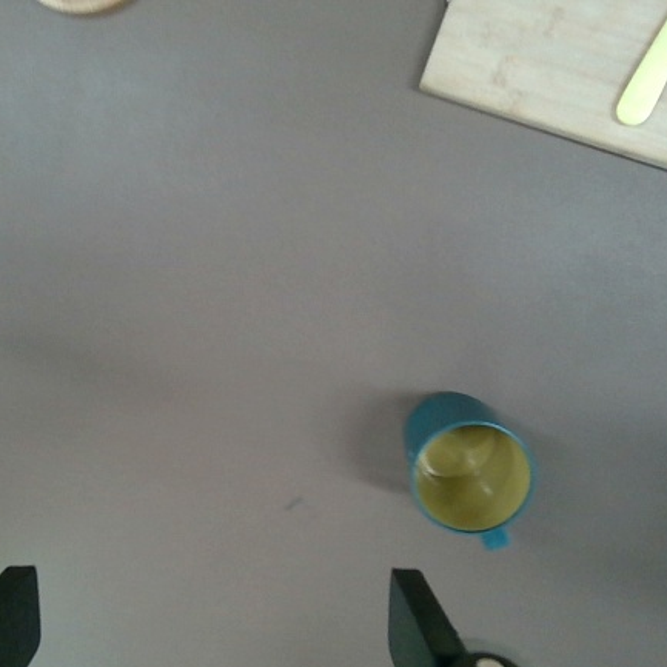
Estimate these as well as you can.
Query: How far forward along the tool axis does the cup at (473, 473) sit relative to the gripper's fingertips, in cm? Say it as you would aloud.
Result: thirty-two centimetres
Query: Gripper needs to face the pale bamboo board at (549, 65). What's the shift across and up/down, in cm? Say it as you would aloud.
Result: right by twenty-two centimetres; up by twenty-six centimetres
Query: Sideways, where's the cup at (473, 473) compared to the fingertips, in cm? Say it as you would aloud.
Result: right by nineteen centimetres
